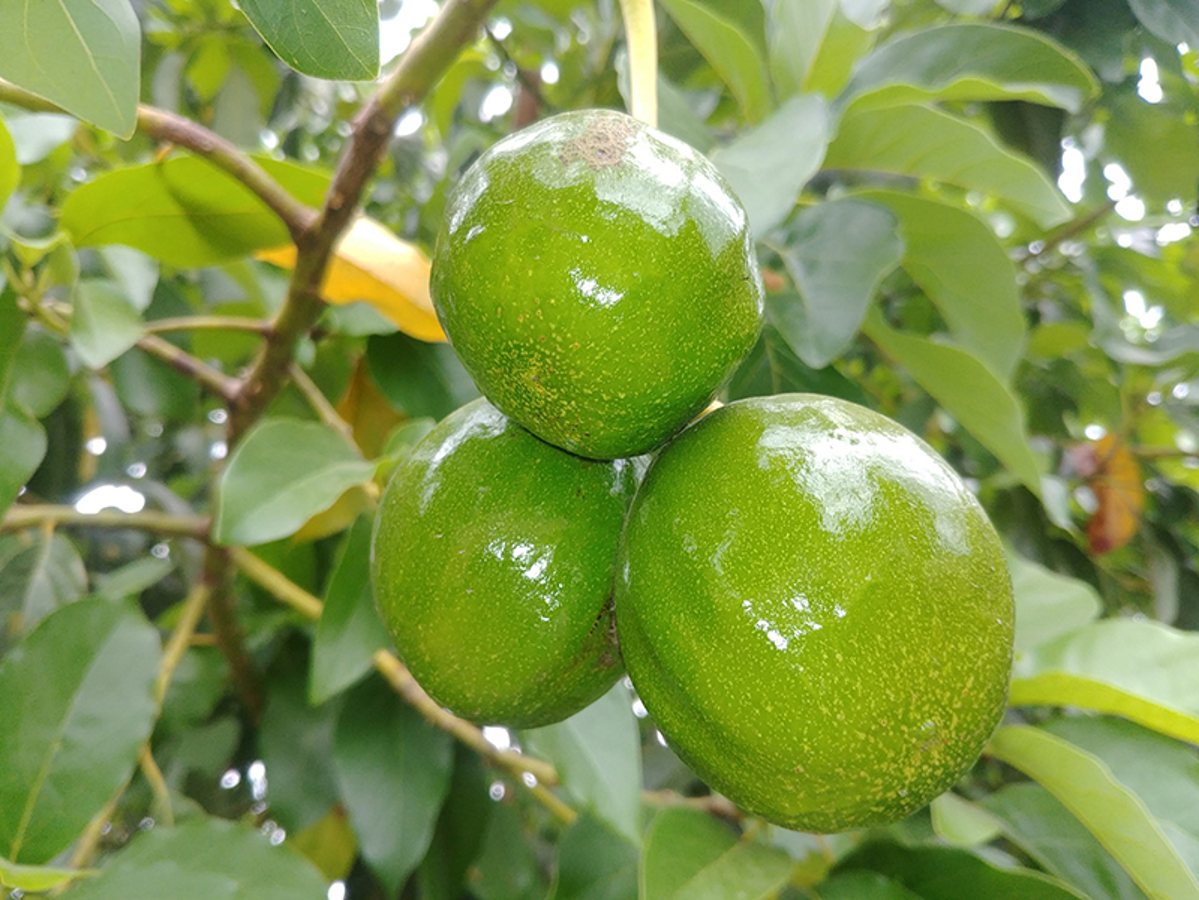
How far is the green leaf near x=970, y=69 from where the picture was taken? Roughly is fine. Approx. 39 centimetres.
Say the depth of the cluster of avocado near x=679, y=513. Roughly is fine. Approx. 27 centimetres.
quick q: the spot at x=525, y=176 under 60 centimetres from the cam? Yes.
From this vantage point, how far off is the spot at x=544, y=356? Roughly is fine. Approx. 27 centimetres.
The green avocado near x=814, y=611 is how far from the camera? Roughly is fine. Approx. 26 centimetres.
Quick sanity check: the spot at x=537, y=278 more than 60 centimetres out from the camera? No.
